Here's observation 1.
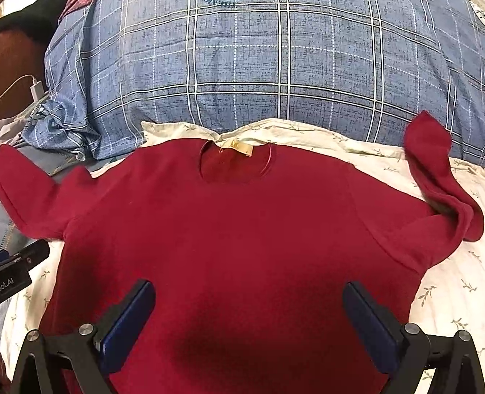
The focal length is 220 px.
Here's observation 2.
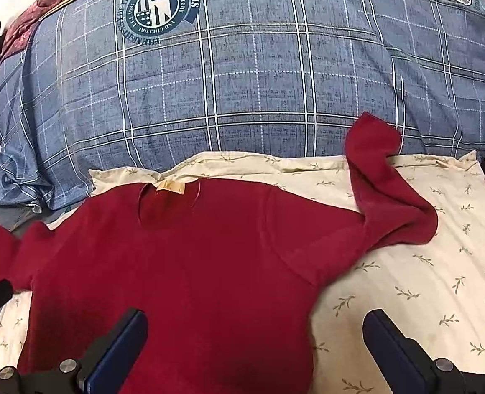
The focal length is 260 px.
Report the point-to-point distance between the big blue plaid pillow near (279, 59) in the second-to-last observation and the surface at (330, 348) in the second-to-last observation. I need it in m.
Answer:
around 0.379 metres
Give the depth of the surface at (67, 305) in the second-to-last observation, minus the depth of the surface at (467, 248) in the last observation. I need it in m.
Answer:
-0.079 metres
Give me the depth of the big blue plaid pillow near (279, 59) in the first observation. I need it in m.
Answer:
around 0.309 metres
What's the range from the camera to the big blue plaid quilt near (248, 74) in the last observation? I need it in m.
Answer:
around 0.387 metres
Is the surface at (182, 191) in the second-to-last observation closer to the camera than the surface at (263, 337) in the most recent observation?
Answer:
no
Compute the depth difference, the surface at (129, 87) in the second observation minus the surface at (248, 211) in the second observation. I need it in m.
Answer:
around 0.086 metres
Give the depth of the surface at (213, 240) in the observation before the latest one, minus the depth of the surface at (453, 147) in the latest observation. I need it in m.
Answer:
-0.176 metres
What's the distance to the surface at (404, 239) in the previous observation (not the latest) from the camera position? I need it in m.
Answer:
around 0.156 metres
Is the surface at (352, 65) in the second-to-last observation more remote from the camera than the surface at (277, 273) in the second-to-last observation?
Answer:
yes
